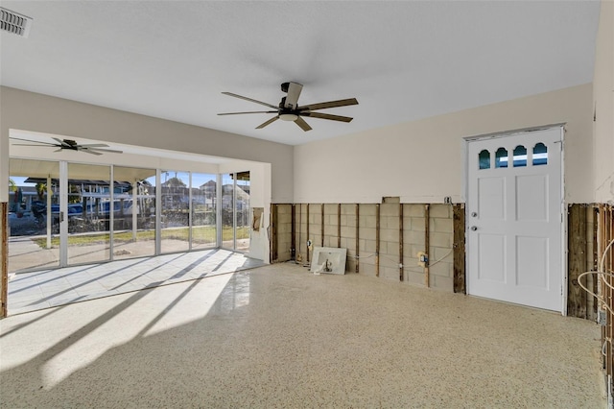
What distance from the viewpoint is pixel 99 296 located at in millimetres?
4062

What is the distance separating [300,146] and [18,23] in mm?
4853

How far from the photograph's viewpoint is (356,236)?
18.0ft

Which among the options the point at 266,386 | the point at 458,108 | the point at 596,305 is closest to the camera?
the point at 266,386

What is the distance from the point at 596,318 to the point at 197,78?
521cm

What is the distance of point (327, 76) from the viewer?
3.05 meters

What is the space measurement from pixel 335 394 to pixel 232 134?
4679 millimetres

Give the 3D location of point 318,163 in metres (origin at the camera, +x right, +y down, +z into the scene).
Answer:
(0.24, -0.89, 6.17)

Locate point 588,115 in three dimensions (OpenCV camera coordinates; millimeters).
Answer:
(3272, -1031, 3285)

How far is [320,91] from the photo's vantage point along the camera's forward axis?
3475mm

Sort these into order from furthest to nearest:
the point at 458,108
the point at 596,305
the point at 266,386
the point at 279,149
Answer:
1. the point at 279,149
2. the point at 458,108
3. the point at 596,305
4. the point at 266,386

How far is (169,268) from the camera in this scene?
19.1 feet

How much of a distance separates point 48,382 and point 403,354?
285cm

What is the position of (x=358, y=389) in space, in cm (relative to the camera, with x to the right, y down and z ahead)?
(37, 134, 205)

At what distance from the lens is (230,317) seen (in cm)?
336

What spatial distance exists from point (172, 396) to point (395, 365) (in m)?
1.73

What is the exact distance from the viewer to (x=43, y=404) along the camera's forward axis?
1909 mm

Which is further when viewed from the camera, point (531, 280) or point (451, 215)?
point (451, 215)

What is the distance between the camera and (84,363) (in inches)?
94.5

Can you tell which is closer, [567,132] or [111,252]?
[567,132]

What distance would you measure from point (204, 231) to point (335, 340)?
6.42 metres

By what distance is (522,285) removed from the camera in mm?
3711

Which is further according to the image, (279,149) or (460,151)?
(279,149)
